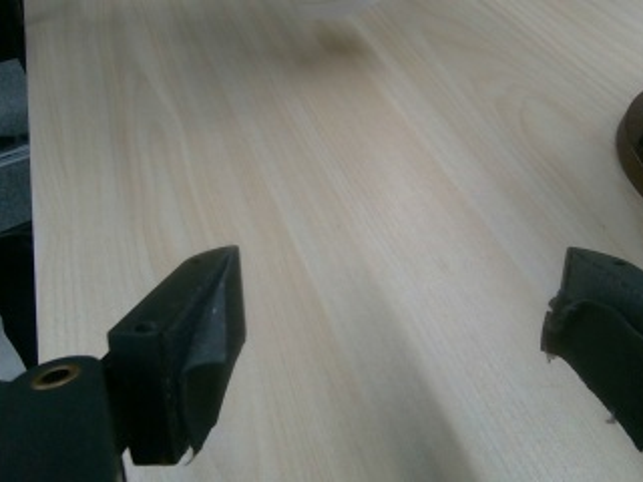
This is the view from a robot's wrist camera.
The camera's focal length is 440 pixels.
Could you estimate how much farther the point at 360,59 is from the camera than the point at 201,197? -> 49 mm
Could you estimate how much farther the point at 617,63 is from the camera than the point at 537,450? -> 100 mm
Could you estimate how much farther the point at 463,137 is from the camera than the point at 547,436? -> 78 mm
